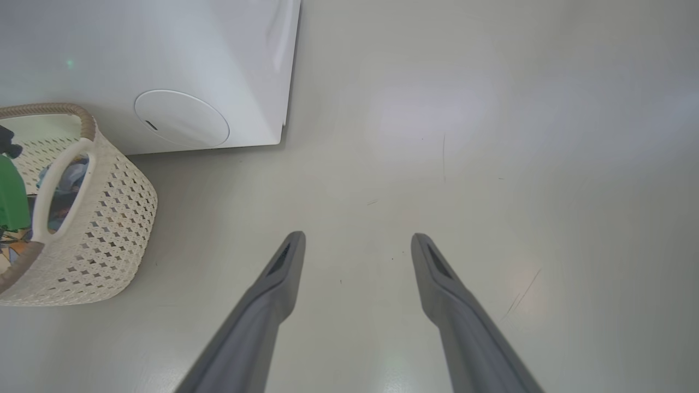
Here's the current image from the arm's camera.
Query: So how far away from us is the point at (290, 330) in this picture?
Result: Roughly 28.3 cm.
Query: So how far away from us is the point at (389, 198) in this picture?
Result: Roughly 33.9 cm.
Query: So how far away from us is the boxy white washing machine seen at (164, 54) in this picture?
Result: Roughly 24.0 cm.
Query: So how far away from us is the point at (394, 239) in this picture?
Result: Roughly 31.5 cm.
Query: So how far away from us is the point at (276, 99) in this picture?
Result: Roughly 36.9 cm.
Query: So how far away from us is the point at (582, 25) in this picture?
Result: Roughly 45.4 cm.
